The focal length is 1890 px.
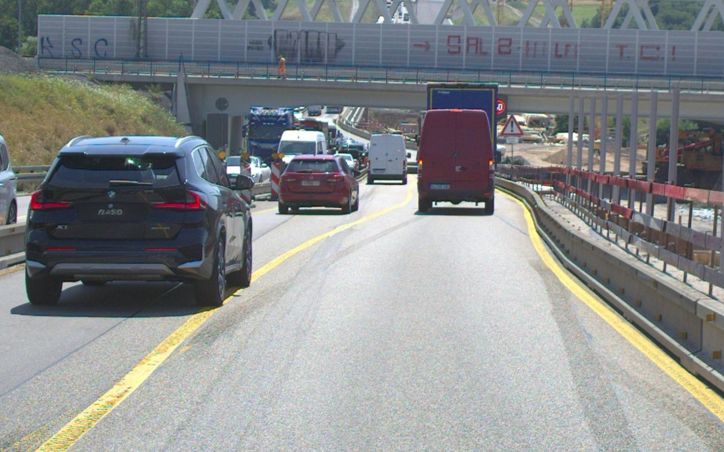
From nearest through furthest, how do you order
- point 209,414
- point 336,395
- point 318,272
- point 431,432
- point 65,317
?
1. point 431,432
2. point 209,414
3. point 336,395
4. point 65,317
5. point 318,272

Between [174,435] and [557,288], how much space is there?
11178 millimetres

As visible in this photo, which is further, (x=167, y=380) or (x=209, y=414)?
(x=167, y=380)

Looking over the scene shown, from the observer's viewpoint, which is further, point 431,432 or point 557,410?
point 557,410

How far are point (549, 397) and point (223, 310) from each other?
608cm

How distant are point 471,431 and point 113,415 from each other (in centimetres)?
207

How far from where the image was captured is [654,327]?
1643 cm

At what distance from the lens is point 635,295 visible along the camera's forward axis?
1842 cm

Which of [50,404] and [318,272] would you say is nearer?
[50,404]

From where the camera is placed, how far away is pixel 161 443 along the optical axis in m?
9.74

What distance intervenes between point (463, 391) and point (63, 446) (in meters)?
3.19

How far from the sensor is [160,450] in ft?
31.1

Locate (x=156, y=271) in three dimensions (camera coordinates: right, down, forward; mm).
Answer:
(-1791, 398, 16550)

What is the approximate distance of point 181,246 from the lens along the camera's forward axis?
654 inches

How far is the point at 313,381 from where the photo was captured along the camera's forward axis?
1244 cm

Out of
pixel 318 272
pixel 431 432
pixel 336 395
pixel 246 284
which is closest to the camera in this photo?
pixel 431 432

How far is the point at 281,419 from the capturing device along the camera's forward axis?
10618 mm

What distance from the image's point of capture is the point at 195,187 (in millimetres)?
16791

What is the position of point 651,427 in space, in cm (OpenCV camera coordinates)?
(163, 113, 1064)

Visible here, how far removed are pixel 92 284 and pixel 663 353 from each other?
520 centimetres

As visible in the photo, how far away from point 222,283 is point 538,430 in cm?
714

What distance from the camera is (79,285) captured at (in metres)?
17.6

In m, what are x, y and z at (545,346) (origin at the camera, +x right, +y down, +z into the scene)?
(1.44, 0.93, 14.79)
